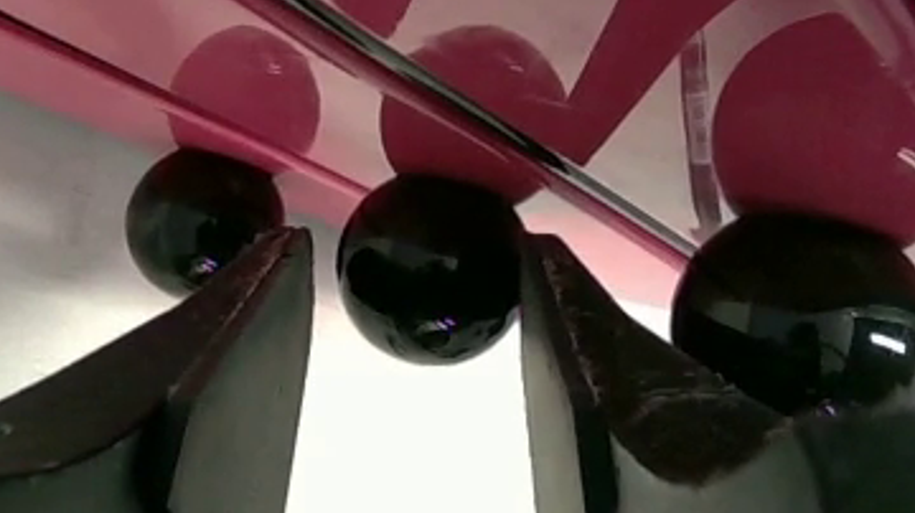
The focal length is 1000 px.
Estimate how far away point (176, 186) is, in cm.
18.4
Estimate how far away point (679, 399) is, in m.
0.083
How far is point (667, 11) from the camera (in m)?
0.080
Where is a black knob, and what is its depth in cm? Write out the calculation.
Location: (430, 245)
Endpoints: (424, 361), (431, 178)
Apparent size = √((431 − 424)² + (361 − 178)²) = 183 px
Actual size ≈ 2.8 cm
Distance from the camera = focal length × actual size ÷ apparent size = 1000 × 2.8 ÷ 183 = 15.3 cm
